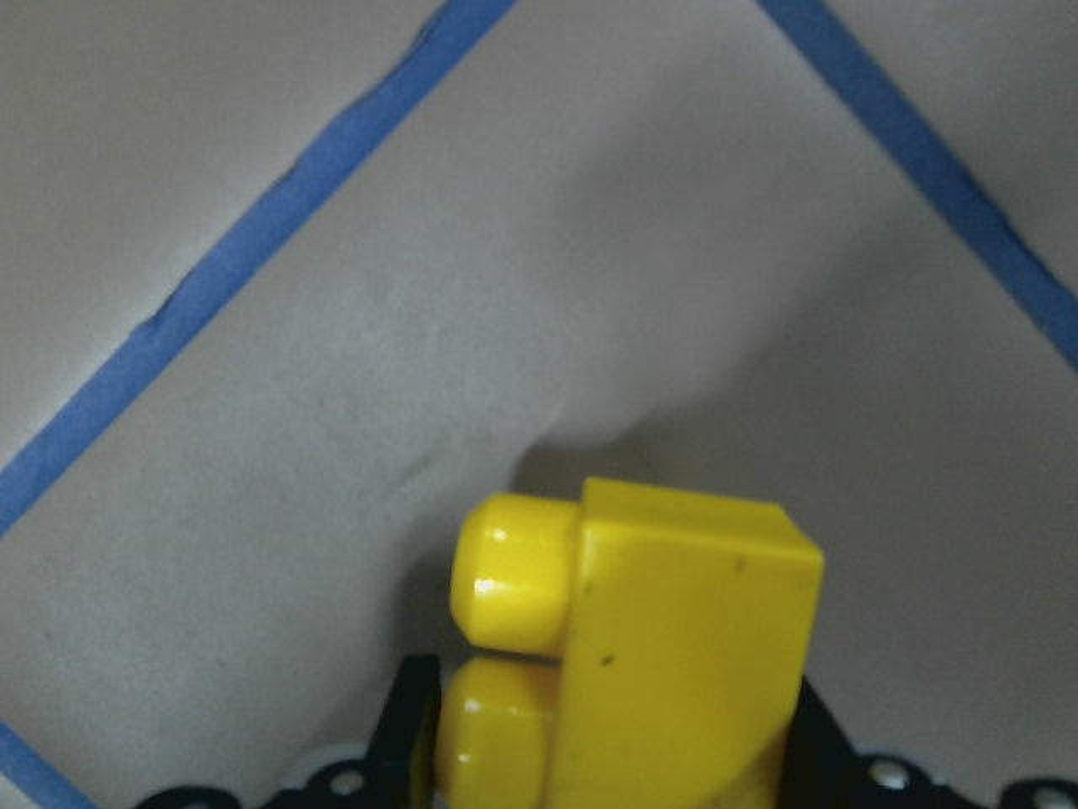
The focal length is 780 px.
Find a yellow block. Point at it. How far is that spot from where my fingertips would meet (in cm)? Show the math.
Where the fingertips would meet: at (603, 688), depth: about 16.0 cm
Yellow block: at (671, 599), depth: about 12.1 cm
Ahead = object depth - fingertip depth = 12.1 - 16.0 = -3.9 cm
Right of the fingertips: about 0.7 cm
Down from the fingertips: about -2.8 cm
Total distance = sqrt(ahead^2 + right^2 + down^2) = sqrt((-3.9)^2 + 0.7^2 + (-2.8)^2) = 4.9 cm
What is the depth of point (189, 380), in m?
0.169
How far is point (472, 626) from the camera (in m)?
0.129
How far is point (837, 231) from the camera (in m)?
0.164
